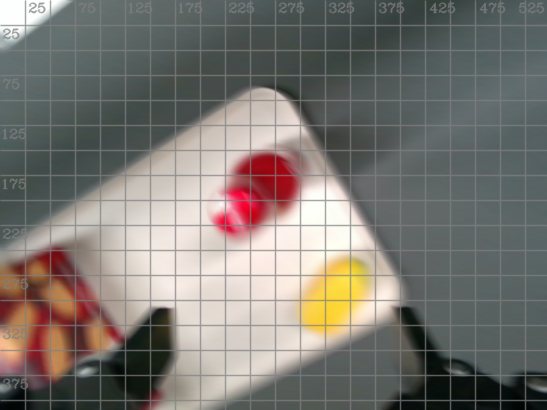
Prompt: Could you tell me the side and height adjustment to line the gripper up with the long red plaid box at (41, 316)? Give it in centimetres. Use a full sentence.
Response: To face the long red plaid box at (41, 316) head-on, the hand should translate 22.9 cm left and 8.9 cm down.

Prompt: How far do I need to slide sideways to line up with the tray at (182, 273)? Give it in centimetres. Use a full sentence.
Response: The sideways correction needed to align the end effector with the tray at (182, 273) is 12.0 cm left.

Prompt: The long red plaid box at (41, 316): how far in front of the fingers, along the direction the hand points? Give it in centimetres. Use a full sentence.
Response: Moving straight along its axis, the tool tip reaches the level of the long red plaid box at (41, 316) after 17.1 cm.

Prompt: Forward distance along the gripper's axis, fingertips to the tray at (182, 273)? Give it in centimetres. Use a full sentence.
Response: The along-axis distance from the fingertips to the tray at (182, 273) works out to 23.5 cm.

